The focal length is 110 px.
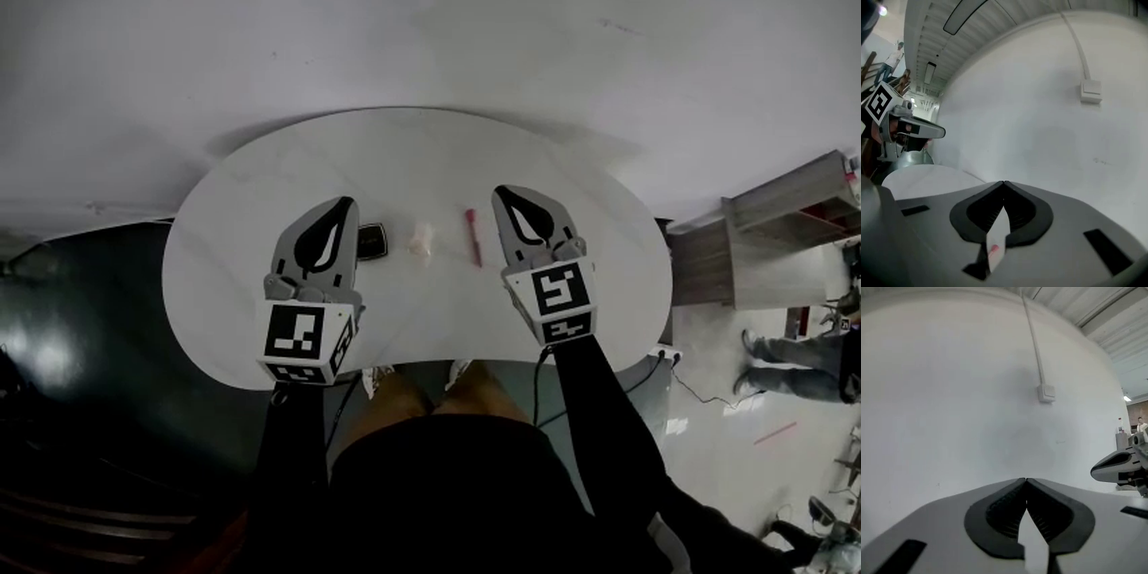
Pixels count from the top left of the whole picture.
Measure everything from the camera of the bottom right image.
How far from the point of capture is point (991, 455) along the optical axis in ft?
1.398

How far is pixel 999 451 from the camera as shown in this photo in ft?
1.429

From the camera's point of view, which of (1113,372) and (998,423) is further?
(1113,372)

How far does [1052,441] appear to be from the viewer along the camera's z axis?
51.2 cm

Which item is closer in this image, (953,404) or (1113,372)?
(953,404)

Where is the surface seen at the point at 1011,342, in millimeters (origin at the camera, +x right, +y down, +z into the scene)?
(21, -499, 501)

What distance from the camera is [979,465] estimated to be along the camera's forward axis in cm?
41.1

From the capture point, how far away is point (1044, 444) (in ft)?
1.631

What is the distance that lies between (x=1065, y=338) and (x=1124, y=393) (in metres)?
4.215

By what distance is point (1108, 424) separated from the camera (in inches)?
28.55

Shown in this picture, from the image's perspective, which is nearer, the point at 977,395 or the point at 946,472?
the point at 946,472

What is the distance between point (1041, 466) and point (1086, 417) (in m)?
0.503

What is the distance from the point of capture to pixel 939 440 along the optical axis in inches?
15.03

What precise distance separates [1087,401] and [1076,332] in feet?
3.144

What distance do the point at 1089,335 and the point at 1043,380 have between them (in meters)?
1.363

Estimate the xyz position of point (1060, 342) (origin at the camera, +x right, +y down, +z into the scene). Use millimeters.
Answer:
(430, -735, 638)

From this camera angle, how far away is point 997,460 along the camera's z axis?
430 millimetres
